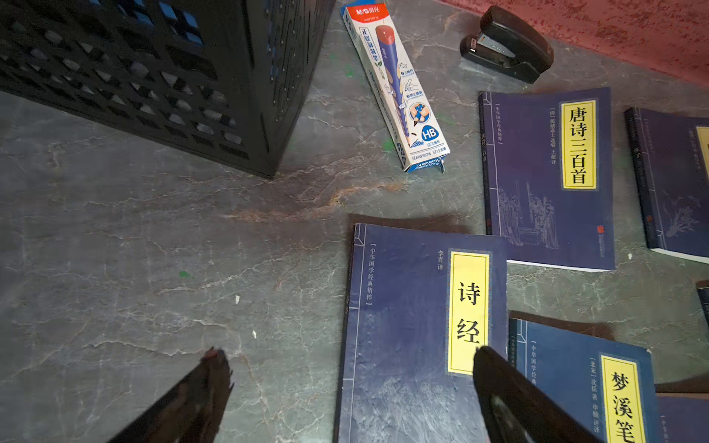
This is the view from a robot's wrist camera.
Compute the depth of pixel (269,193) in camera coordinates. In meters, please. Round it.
0.22 m, roughly.

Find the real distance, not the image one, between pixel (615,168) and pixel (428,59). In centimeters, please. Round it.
~27 cm

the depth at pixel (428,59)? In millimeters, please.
Maybe 298 mm.

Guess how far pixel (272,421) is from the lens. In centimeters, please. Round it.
About 19 cm.

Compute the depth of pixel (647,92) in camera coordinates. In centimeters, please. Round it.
About 37 cm.

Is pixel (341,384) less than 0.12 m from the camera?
No

